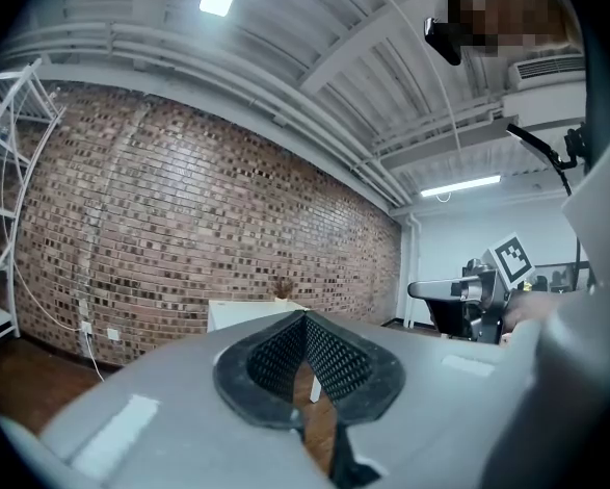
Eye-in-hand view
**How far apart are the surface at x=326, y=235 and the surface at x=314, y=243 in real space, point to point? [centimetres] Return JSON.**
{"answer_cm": 22.6}

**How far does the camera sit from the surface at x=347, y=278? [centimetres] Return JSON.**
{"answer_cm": 208.5}

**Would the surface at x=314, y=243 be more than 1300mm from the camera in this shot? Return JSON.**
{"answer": true}

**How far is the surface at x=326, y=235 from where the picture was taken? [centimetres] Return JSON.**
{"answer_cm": 187.5}

